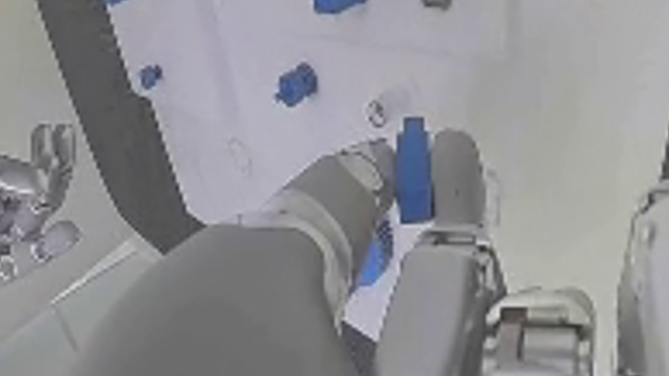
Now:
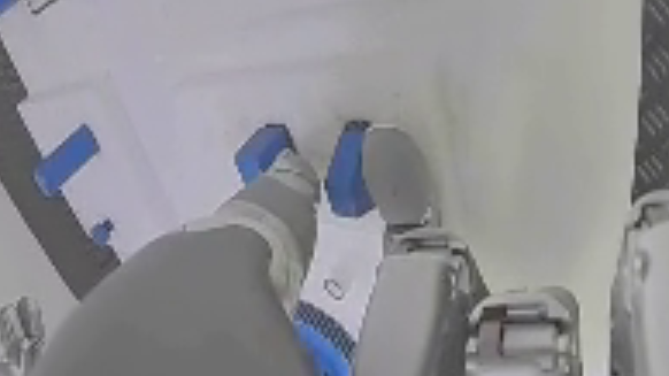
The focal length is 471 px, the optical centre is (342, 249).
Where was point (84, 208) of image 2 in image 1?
[134, 49]
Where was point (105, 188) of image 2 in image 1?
[162, 22]
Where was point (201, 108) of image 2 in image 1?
out of view
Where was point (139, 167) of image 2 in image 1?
[201, 1]
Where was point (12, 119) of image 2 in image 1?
out of view
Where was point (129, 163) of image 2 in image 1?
out of view
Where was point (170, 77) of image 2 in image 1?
out of view
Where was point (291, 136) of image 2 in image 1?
out of view
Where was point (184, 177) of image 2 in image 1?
[245, 6]
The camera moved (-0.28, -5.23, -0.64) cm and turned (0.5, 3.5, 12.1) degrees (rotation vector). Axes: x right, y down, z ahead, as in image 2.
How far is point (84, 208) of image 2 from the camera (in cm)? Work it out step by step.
In image 1: (134, 49)
Lens distortion: too large to triangulate
Estimated depth ≈ 32.0 cm
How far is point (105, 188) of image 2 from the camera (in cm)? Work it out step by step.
In image 1: (162, 22)
Lens distortion: too large to triangulate
Estimated depth ≈ 27.7 cm
